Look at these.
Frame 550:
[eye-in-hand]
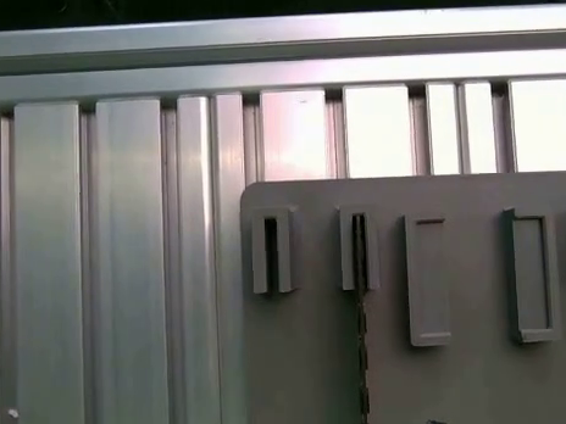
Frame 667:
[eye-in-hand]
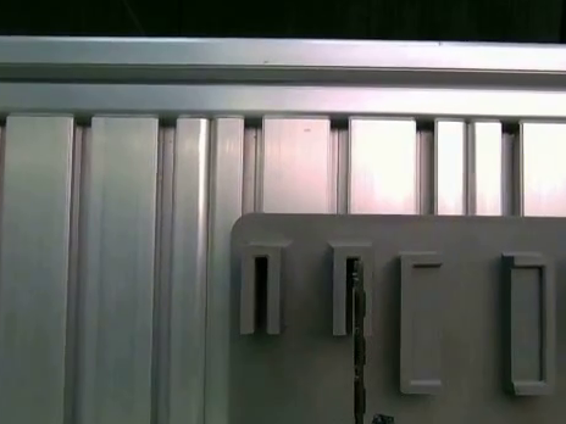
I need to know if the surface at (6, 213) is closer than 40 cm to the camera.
yep
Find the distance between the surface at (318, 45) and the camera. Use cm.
approximately 22.5 cm
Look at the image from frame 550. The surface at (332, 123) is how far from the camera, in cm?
approximately 23.1 cm
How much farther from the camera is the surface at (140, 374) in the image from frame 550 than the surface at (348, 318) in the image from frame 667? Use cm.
3.1 cm
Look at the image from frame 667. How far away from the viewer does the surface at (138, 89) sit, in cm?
approximately 22.9 cm
